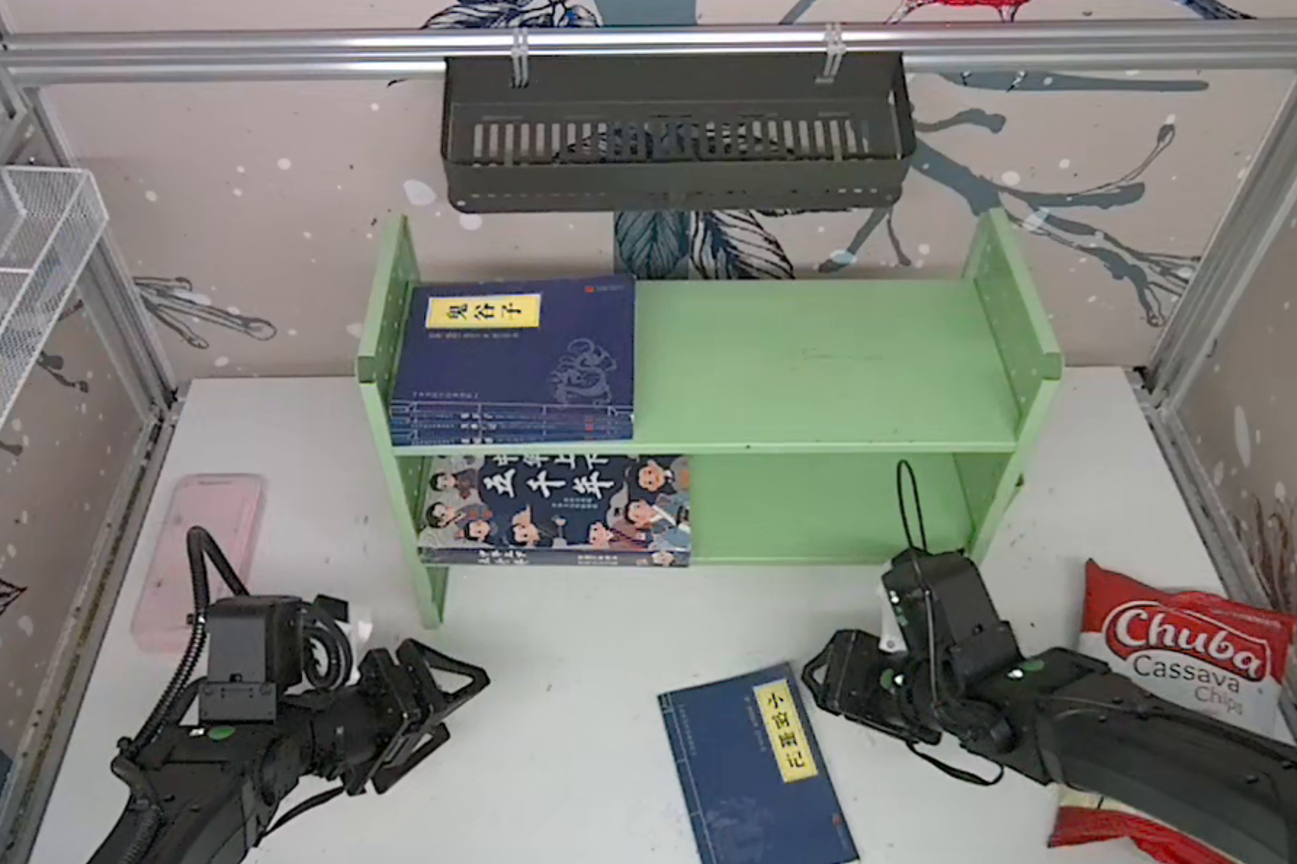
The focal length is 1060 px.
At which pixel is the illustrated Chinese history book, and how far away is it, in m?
(477, 508), 0.923 m
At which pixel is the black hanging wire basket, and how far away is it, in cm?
(556, 134), 107.7 cm
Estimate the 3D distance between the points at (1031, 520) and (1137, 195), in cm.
35.0
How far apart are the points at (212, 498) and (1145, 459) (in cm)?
100.7
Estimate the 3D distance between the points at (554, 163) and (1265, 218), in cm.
71.8
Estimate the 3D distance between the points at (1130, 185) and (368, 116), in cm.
76.9
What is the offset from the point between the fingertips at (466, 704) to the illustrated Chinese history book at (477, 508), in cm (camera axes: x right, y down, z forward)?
-0.1, -15.5, 7.2
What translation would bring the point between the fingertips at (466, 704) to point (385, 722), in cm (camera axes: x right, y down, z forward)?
-4.6, -0.8, -9.4
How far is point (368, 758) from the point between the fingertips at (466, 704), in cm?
10.9
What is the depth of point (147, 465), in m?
1.221
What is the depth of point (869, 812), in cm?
89.5
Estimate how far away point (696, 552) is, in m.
0.908
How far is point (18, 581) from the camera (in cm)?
100.2
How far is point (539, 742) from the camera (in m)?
0.943
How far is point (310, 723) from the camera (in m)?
0.722
